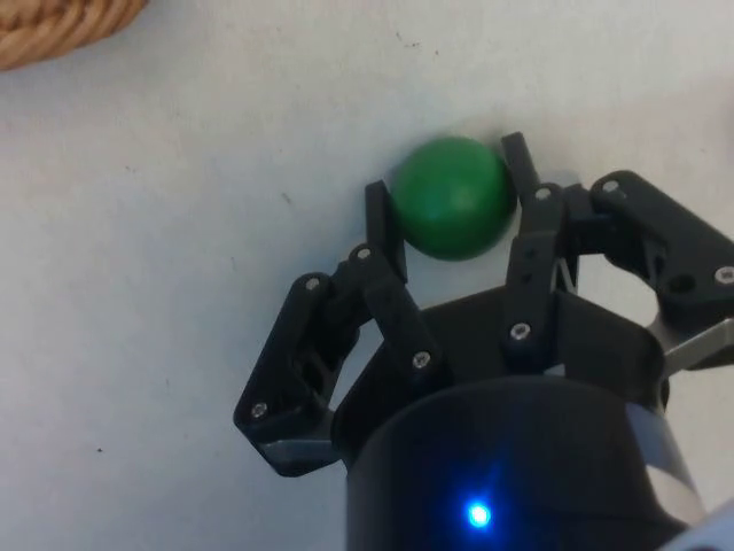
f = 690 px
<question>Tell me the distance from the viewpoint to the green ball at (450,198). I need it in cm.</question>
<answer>22.2cm</answer>
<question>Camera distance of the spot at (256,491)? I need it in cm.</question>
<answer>36.5cm</answer>
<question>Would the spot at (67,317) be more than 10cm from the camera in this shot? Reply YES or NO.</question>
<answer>YES</answer>
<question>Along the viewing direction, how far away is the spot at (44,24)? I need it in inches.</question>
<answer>6.3in</answer>
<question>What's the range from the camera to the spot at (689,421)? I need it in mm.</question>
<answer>352mm</answer>
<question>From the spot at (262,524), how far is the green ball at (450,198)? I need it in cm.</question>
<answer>23.9cm</answer>
